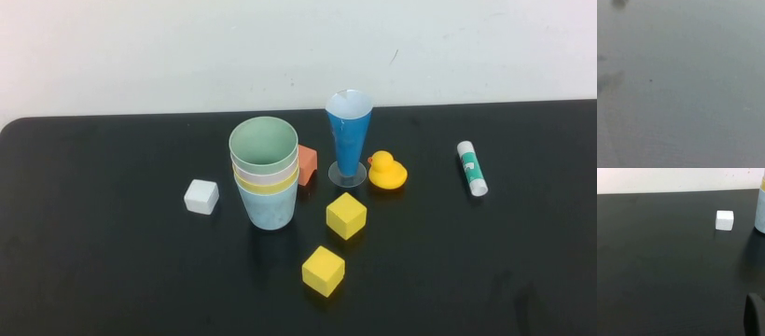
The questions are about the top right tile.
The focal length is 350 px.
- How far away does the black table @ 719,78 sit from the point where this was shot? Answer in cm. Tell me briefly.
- About 35.0 centimeters from the camera.
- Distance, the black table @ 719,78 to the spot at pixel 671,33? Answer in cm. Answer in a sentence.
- The distance is about 8.2 centimeters.
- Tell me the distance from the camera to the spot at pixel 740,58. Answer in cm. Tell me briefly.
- Around 38.3 centimeters.
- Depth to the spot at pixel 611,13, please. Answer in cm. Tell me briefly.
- Estimated at 39.6 centimeters.
